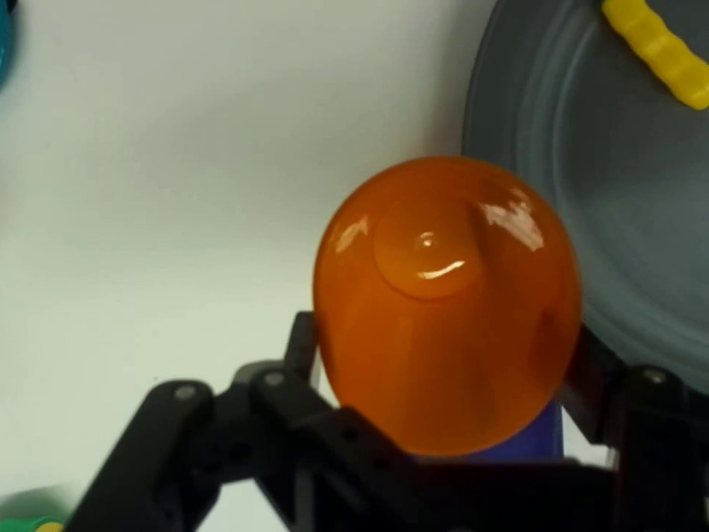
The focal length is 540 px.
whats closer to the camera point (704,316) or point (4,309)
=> point (704,316)
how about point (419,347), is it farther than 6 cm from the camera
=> Yes.
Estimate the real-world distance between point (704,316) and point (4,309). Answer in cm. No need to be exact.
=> 34
